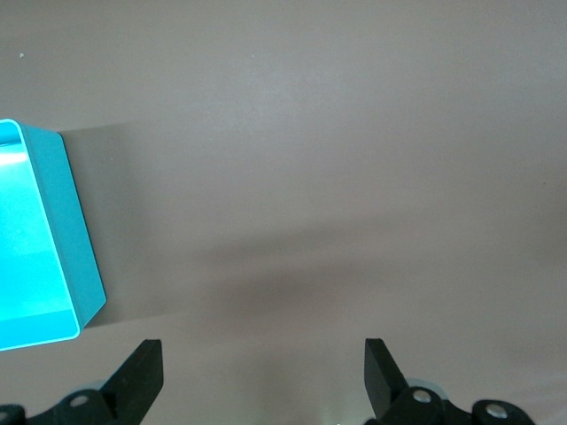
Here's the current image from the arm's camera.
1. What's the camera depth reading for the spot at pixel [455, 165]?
Looks like 58.1 cm.
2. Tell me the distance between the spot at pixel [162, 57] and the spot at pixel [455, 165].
That's roughly 51.2 cm.
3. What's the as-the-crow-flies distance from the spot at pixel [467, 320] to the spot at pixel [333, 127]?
Somewhere around 43.5 cm.
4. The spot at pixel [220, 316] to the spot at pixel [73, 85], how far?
Looks like 45.5 cm.
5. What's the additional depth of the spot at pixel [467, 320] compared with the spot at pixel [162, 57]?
Approximately 10.0 cm.
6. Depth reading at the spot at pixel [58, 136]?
Around 54.7 cm.
